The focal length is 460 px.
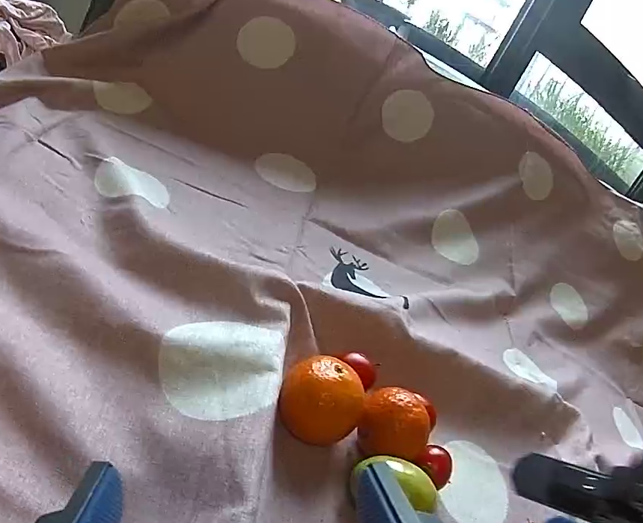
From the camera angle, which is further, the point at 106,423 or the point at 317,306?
the point at 317,306

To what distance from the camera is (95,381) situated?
188 millimetres

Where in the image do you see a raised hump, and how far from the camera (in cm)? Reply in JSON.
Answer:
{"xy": [245, 52], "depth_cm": 49.6}

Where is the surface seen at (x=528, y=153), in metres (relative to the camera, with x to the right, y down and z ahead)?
(0.283, -0.156, 0.573)

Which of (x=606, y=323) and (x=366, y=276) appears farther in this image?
(x=606, y=323)

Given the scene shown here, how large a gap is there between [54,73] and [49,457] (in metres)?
0.417

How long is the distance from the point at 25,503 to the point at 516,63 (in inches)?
51.50

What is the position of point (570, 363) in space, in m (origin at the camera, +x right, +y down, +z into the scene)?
(0.293, 0.101, 0.470)

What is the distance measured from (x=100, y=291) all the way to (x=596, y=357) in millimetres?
572

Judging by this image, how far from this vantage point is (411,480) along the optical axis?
199mm

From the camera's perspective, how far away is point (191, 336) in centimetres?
21.7

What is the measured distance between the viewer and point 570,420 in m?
0.328

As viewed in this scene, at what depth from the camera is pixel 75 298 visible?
0.212 meters

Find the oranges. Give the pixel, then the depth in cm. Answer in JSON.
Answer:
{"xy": [320, 399], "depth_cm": 21.3}

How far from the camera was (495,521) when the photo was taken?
24.3 cm

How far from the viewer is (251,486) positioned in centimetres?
15.8

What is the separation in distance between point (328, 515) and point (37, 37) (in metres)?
0.604

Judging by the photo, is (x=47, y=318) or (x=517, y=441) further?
(x=517, y=441)

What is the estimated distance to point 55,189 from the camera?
0.938 feet
